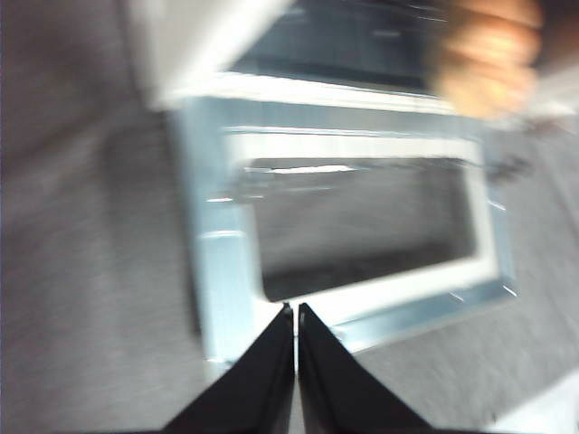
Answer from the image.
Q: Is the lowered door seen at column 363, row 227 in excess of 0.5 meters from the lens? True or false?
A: False
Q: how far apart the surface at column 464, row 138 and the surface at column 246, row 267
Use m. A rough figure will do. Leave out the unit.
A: 0.29
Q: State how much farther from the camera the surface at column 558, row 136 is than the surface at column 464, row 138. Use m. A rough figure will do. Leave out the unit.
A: 0.12
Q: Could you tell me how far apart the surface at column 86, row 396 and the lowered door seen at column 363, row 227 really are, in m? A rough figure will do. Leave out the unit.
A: 0.22
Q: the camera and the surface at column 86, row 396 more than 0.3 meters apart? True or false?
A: False
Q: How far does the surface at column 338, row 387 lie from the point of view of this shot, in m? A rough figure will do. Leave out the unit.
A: 0.08
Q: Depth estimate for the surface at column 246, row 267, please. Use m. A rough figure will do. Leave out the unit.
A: 0.23
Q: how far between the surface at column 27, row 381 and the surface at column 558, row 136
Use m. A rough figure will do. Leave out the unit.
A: 0.60
